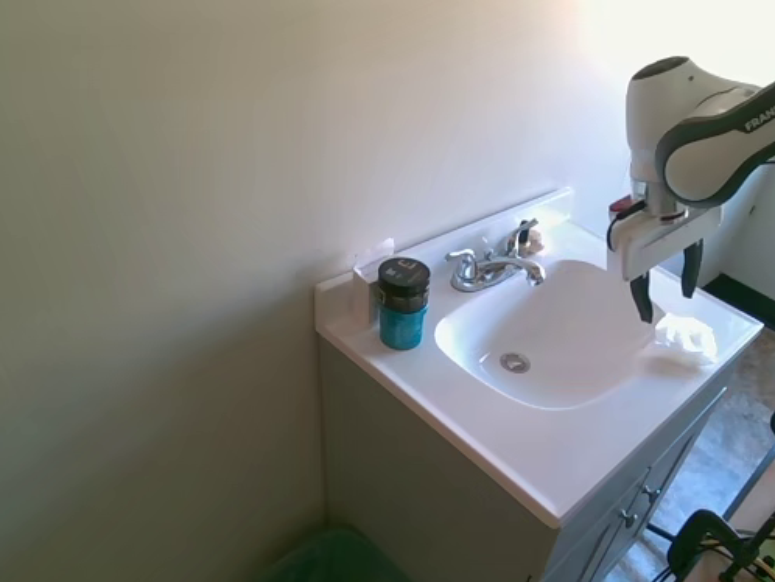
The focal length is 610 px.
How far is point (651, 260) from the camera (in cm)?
84.1
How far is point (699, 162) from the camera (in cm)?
63.8
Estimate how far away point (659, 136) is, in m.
0.736
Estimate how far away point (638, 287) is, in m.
0.872
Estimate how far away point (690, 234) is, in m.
0.859
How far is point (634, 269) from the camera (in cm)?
83.1
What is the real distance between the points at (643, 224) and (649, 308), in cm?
14.0
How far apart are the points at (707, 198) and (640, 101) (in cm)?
15.7
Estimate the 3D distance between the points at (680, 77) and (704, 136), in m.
0.120
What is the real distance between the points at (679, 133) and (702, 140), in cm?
2.9
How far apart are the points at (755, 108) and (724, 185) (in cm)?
7.9
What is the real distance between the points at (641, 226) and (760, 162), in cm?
19.9
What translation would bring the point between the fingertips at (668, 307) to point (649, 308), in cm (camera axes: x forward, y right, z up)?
-3.8, -4.0, -0.6
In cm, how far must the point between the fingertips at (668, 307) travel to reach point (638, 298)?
7.1
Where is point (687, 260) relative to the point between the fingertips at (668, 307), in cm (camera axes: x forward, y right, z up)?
-2.5, 2.0, 6.7
